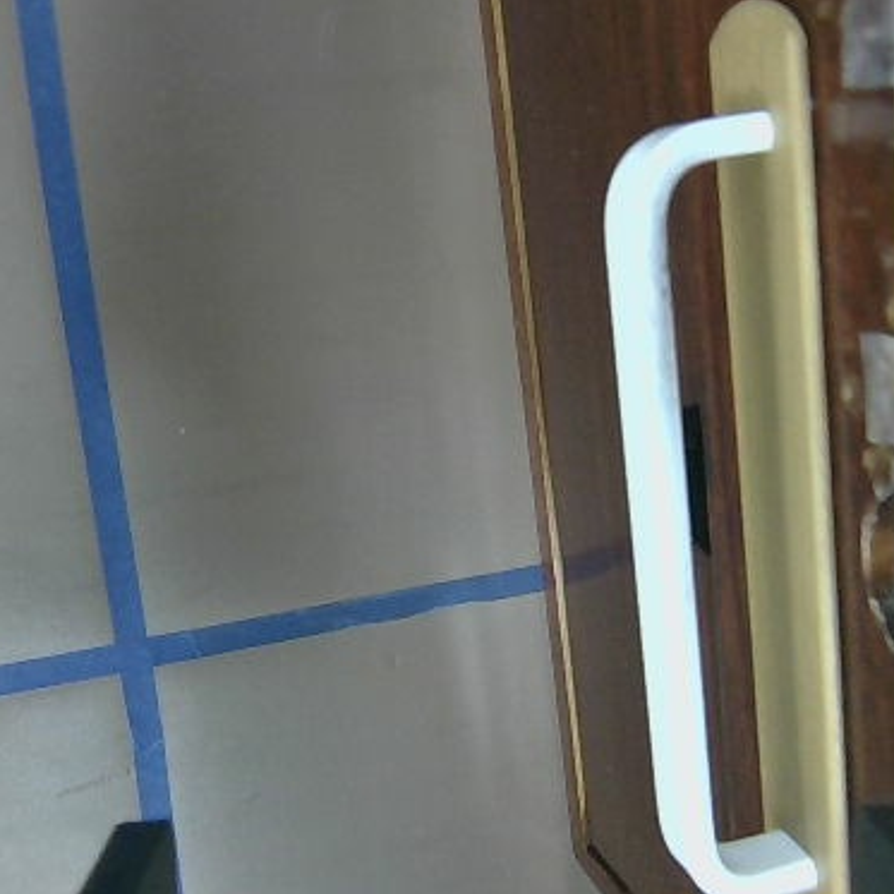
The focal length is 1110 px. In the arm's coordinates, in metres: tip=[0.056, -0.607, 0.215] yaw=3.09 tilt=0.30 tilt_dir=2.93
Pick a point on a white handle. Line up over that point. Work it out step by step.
White handle: pixel (758, 868)
Going straight down, the gripper lands at: (273, 522)
Gap right in the image: about 0.078 m
Gap up in the image: about -0.048 m
Image right, in the arm's axes = (cos(yaw), sin(yaw)) = (cos(3.09), sin(3.09)) = (-0.999, 0.052)
Image up, in the arm's axes = (-sin(yaw), cos(yaw)) = (-0.052, -0.999)
Move = gap right * image right + gap up * image up = 0.078 * (-0.999, 0.052) + (-0.048) * (-0.052, -0.999) = (-0.075, 0.052) m
New position = tip + move = (0.056, -0.607) + (-0.075, 0.052) = (-0.019, -0.555) m
Length of the move = sqrt((-0.075)^2 + 0.052^2) = 0.091 m
Lined up already (within 0.02 m)? 0.091 >= 0.02, so no
